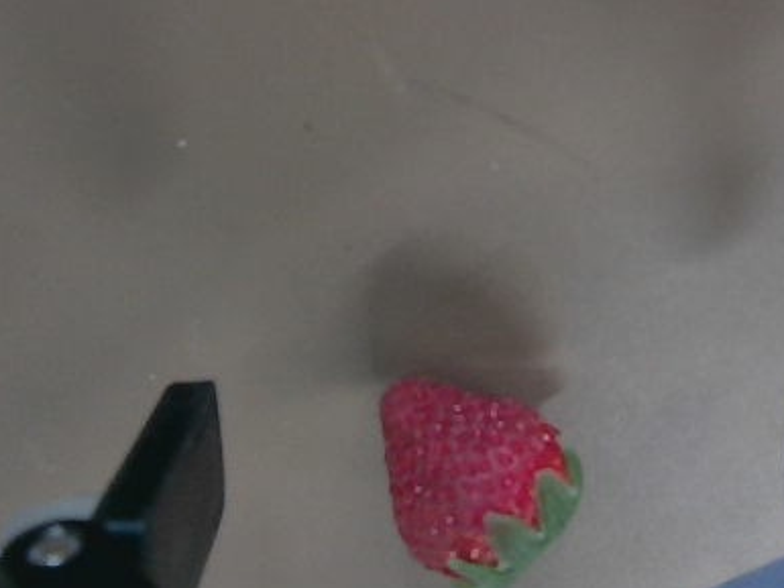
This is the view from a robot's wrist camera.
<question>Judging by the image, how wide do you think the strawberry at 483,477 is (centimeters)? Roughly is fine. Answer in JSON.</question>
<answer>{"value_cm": 3}</answer>
